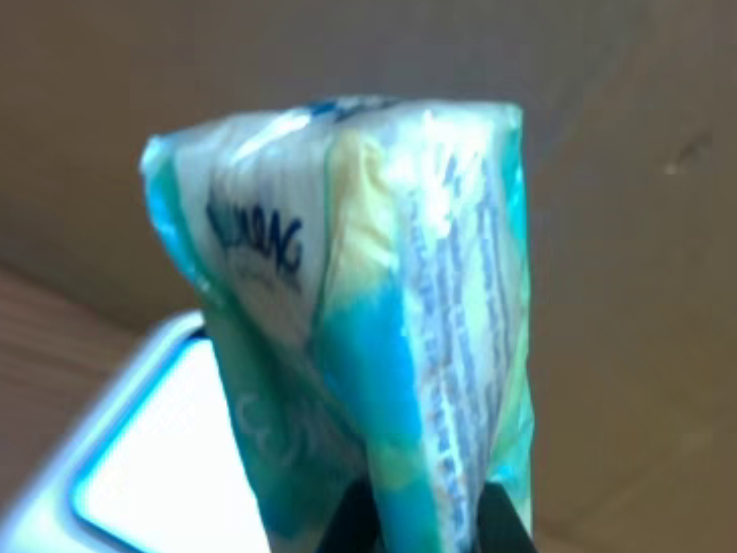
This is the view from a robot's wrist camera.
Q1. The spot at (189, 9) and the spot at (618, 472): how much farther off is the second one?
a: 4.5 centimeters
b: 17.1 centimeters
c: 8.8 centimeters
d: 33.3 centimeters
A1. c: 8.8 centimeters

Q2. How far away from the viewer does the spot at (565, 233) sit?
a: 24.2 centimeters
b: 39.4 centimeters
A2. a: 24.2 centimeters

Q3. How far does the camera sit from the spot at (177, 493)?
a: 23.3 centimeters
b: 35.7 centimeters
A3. a: 23.3 centimeters

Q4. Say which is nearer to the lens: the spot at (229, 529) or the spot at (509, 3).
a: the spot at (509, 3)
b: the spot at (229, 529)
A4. a: the spot at (509, 3)

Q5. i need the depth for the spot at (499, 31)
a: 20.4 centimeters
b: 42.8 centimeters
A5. a: 20.4 centimeters

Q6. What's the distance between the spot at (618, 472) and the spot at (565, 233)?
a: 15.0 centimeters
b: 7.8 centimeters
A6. a: 15.0 centimeters

